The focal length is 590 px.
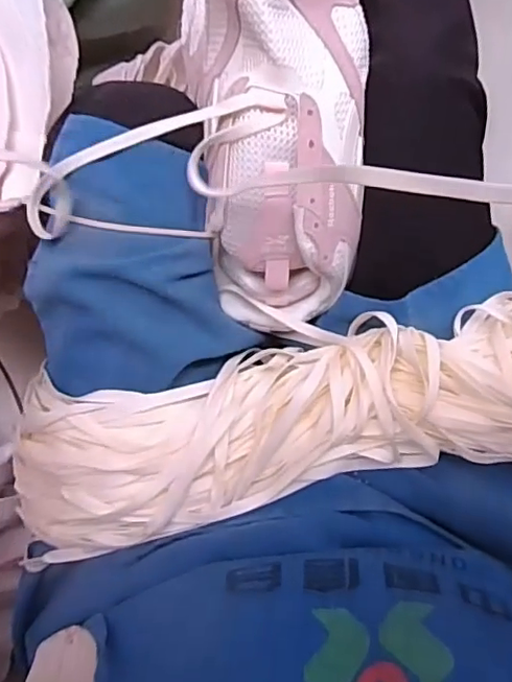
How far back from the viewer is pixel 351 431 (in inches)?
14.30

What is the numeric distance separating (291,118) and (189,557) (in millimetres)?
270

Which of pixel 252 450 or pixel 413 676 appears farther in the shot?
pixel 252 450

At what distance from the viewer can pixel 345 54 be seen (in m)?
0.364

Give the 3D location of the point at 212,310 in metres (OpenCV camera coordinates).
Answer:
(-0.029, -0.021, 0.416)

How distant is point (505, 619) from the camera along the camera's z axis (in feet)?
0.959

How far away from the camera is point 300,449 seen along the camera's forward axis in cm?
37.3

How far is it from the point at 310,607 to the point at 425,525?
109 millimetres

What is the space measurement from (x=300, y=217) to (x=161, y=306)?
4.10 inches

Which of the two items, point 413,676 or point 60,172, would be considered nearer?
point 413,676

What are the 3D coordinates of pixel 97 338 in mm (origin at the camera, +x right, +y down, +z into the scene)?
(-99, -1, 388)

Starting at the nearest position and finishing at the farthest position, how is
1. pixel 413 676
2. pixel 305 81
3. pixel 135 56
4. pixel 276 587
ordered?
pixel 413 676 → pixel 276 587 → pixel 305 81 → pixel 135 56

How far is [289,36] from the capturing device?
346mm

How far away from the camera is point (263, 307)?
419 millimetres

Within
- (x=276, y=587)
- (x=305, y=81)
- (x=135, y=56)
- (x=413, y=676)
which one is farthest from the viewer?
(x=135, y=56)

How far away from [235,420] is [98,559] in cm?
12.6

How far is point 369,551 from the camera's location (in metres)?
0.324

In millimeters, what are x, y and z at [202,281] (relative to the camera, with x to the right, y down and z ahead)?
(-35, -40, 406)

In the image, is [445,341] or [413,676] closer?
[413,676]

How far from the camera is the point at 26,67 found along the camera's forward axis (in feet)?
1.523

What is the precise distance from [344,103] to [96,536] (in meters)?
0.313

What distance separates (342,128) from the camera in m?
0.369
